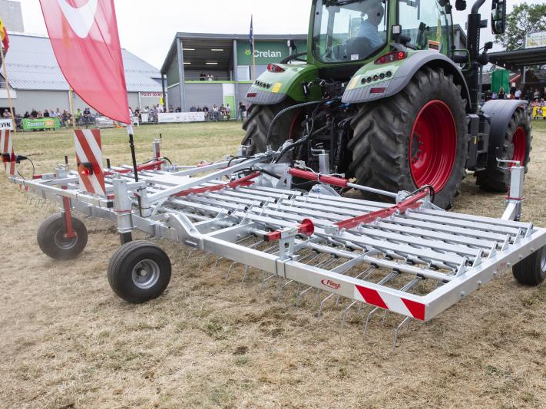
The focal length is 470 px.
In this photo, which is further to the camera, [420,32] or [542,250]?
[420,32]

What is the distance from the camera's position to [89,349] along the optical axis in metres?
2.26

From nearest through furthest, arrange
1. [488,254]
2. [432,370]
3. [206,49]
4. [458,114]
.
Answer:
1. [432,370]
2. [488,254]
3. [458,114]
4. [206,49]

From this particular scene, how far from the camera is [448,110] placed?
436 centimetres

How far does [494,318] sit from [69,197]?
2842mm

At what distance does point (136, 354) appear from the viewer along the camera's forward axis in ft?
7.22

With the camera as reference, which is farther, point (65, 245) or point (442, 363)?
point (65, 245)

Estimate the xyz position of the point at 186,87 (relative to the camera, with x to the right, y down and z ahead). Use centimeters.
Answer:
(-649, -878, 3508)

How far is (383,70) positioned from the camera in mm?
3815

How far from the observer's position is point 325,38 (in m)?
5.03

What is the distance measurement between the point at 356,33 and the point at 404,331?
3354mm

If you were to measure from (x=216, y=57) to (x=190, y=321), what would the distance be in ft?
128

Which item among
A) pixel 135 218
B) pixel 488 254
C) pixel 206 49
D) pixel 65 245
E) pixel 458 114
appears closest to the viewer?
pixel 488 254

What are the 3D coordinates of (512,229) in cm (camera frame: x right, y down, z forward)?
(132, 14, 262)

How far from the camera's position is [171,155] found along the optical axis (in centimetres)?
1016

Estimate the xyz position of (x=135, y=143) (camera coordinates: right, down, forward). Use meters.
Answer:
(-4.18, -1.87, 14.25)

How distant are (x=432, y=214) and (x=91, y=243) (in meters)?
2.78

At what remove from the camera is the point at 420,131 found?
4.47m

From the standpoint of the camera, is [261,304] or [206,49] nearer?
[261,304]

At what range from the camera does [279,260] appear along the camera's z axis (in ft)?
7.35

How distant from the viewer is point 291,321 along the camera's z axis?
249 cm

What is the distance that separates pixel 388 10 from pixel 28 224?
13.4ft

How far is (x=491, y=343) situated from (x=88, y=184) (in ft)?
8.10
